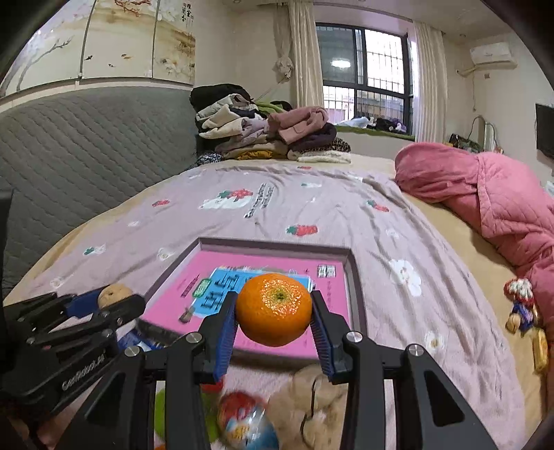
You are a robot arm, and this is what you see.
Between the orange tangerine near (x=273, y=308) and the walnut near (x=114, y=294), the nearer to the camera turns out to be the orange tangerine.
The depth of the foil-wrapped egg near (x=246, y=420) is twelve centimetres.
The estimated depth of the spot at (x=115, y=321) from the camera is eleven centimetres.
The camera is separated from the spot at (x=449, y=308) by twenty-four centimetres.
Seen from the camera, the spot at (x=345, y=140) lies at a depth of two hundred forty-eight centimetres.
Measured point to point, the walnut near (x=114, y=294) and the foil-wrapped egg near (x=246, y=420) are fifteen centimetres apart.
Taking depth into account, the orange tangerine near (x=273, y=308) and the spot at (x=111, y=121) are one hundred five centimetres apart.
